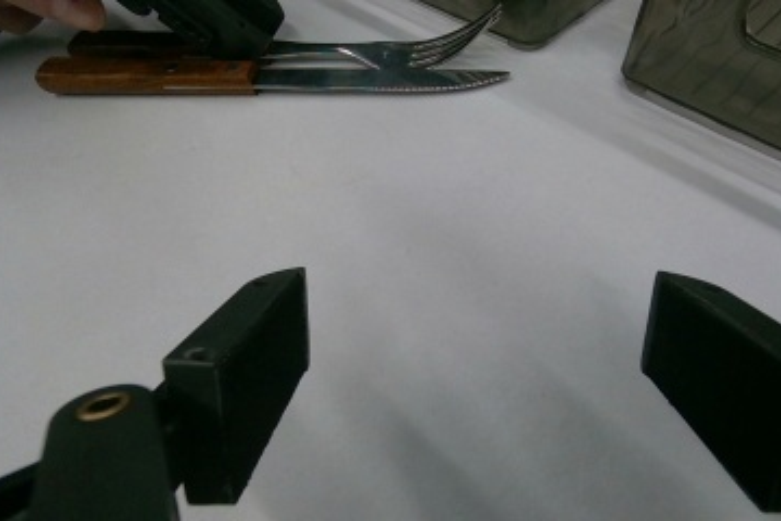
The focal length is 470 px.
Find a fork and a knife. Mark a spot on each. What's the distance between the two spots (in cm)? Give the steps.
Fork: pixel (424, 53), depth ≈ 20.5 cm
Knife: pixel (79, 74), depth ≈ 20.2 cm
Gap across the image ≈ 14.9 cm
Depth gap = 20.5 - 20.2 = 0.3 cm
Total distance = √(gap across the image² + depth gap²) = √(14.9² + 0.3²) = 14.9 cm
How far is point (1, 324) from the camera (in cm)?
14.4
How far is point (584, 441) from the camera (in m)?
0.113
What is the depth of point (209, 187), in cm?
17.3
